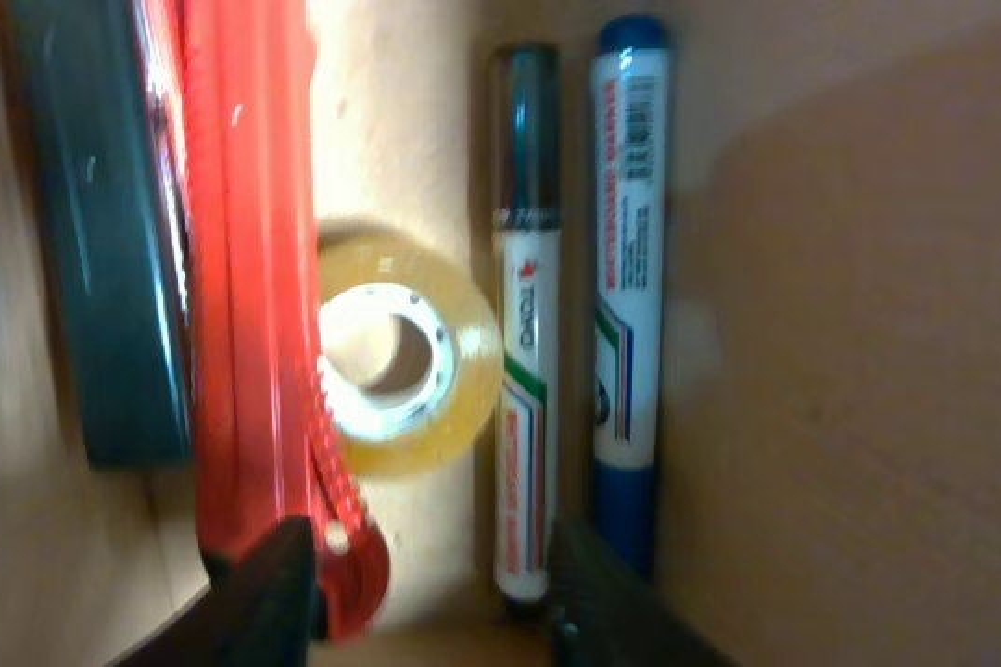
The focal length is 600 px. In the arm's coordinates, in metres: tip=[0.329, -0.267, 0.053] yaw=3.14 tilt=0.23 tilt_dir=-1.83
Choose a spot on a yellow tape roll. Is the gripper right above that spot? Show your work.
Yellow tape roll: pixel (410, 428)
Going straight down, the gripper lands at: (406, 431)
Error right in the image ≈ 0.001 m
Error up in the image ≈ 0.000 m
Image right, in the arm's axes = (cos(yaw), sin(yaw)) = (cos(3.14), sin(3.14)) = (-1.000, 0.002)
Image up, in the arm's axes = (-sin(yaw), cos(yaw)) = (-0.002, -1.000)
Move = error right * image right + error up * image up = 0.001 * (-1.000, 0.002) + 0.000 * (-0.002, -1.000) = (-0.001, 0.000) m
Target = tip + move = (0.329, -0.267) + (-0.001, 0.000) = (0.328, -0.267) m
Length of the move = sqrt((-0.001)^2 + 0.000^2) = 0.001 m
Lined up (within 0.02 m)? 0.001 < 0.02, so yes
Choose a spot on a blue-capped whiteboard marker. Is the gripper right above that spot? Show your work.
Blue-capped whiteboard marker: pixel (629, 73)
Going straight down, the gripper lands at: (406, 431)
Error right in the image ≈ 0.048 m
Error up in the image ≈ 0.080 m
Image right, in the arm's axes = (cos(yaw), sin(yaw)) = (cos(3.14), sin(3.14)) = (-1.000, 0.002)
Image up, in the arm's axes = (-sin(yaw), cos(yaw)) = (-0.002, -1.000)
Move = error right * image right + error up * image up = 0.048 * (-1.000, 0.002) + 0.080 * (-0.002, -1.000) = (-0.048, -0.080) m
Target = tip + move = (0.329, -0.267) + (-0.048, -0.080) = (0.281, -0.347) m
Length of the move = sqrt((-0.048)^2 + (-0.080)^2) = 0.093 m
Lined up (within 0.02 m)? 0.093 >= 0.02, so no
